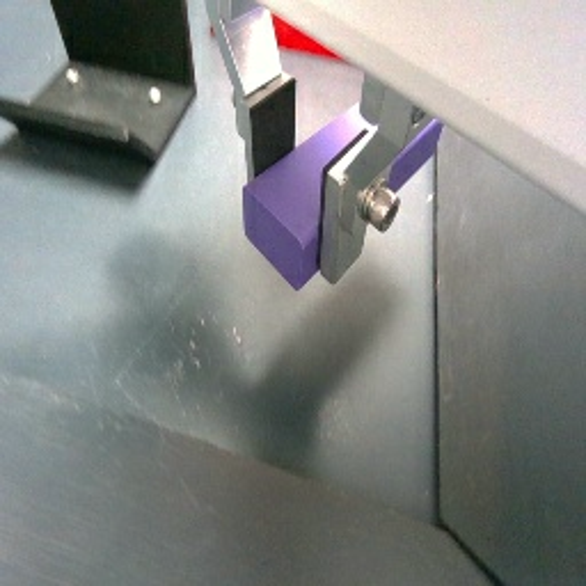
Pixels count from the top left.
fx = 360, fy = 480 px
Input: Tell me the distance from the viewpoint to the spot at pixel [442, 140]. (Unit: centimetres)
Output: 27.9 centimeters
Input: For the log: distance between the spot at pixel [33, 273] and the spot at pixel [442, 140]? (Unit: centimetres)
Output: 29.5 centimeters
Input: is the spot at pixel [81, 74] behind the spot at pixel [33, 273] depth-wise
Output: Yes
Input: How far apart, point to point, are the spot at pixel [81, 74] and the spot at pixel [449, 94]? (Unit: centimetres)
Output: 34.5 centimeters
Input: As seen in the photo, which lies farther from the camera: the spot at pixel [42, 35] or the spot at pixel [172, 30]?
Output: The spot at pixel [42, 35]
Input: What's the range from the camera to the spot at pixel [449, 94]? (Unit: centimetres)
Output: 6.1 centimeters
